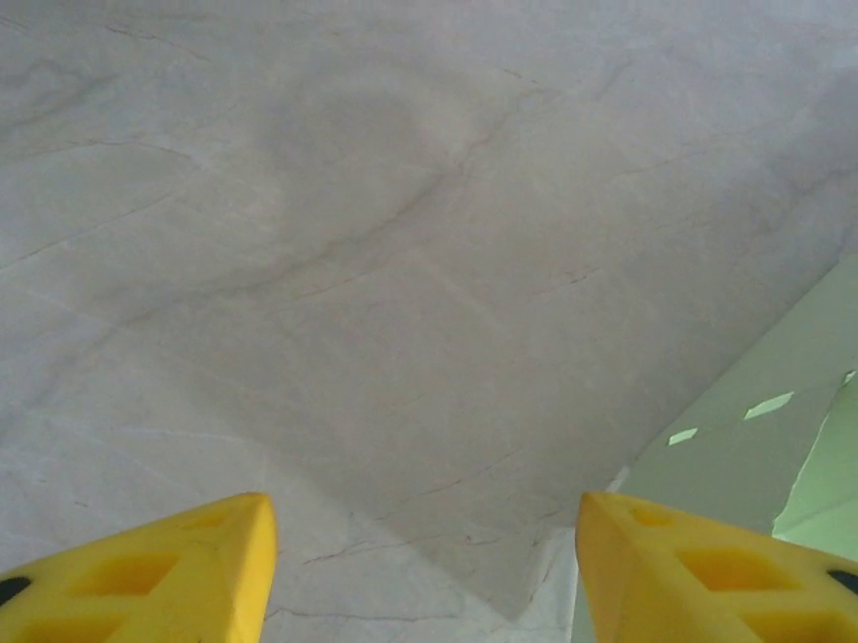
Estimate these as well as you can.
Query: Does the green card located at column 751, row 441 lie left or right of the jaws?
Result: From what I can see, right.
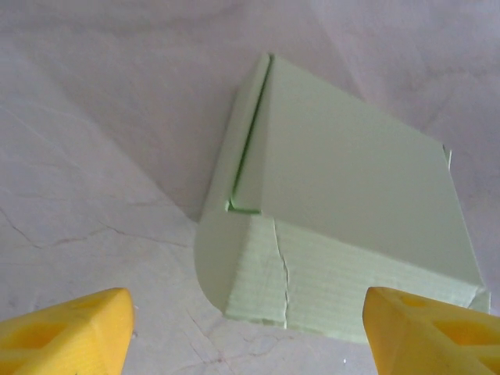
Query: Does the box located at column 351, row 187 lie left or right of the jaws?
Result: From what I can see, right.
